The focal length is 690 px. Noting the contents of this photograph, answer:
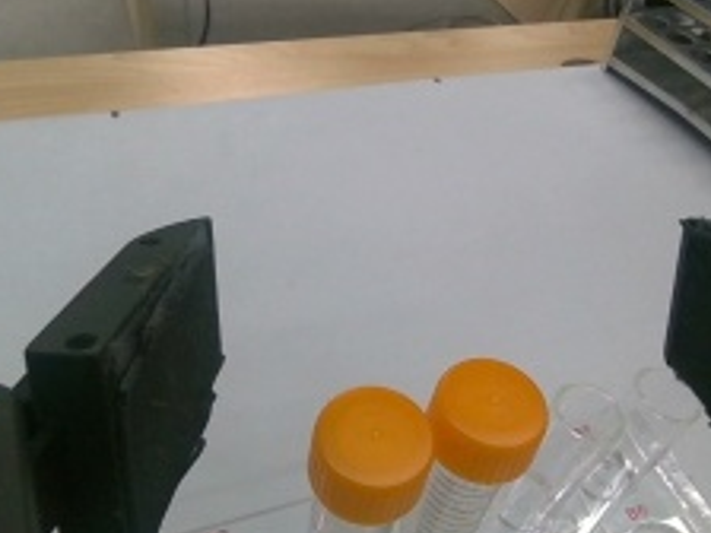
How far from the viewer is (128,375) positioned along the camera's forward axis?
0.07 meters

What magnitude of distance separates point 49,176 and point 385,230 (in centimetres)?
16.5

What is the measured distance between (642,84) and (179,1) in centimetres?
142.1

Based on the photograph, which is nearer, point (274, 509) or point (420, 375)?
point (274, 509)

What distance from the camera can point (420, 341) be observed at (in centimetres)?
28.9

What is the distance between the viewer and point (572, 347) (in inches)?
11.67

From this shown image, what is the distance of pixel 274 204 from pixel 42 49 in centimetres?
165.9

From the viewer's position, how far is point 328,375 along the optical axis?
27.1 centimetres

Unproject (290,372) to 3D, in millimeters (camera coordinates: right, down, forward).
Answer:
(-25, 41, 270)

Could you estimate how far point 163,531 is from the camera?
0.22m

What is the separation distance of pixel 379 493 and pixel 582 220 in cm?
28.0

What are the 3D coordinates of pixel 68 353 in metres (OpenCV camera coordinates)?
(-0.027, 0.008, 0.066)

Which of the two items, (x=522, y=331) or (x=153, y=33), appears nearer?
(x=522, y=331)

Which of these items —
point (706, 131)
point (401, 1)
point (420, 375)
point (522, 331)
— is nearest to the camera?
point (420, 375)

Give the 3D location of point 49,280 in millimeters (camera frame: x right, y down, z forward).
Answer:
(-127, 6, 289)

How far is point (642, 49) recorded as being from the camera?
451mm

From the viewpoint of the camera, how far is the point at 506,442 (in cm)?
11.8

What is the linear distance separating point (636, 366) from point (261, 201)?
0.19 meters

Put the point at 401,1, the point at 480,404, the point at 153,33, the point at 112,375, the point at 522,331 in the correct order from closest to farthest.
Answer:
1. the point at 112,375
2. the point at 480,404
3. the point at 522,331
4. the point at 153,33
5. the point at 401,1

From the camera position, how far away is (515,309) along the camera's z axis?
1.013ft

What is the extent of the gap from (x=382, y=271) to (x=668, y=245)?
0.15 metres

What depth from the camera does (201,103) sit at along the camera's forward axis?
1.296ft

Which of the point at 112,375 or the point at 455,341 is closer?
the point at 112,375
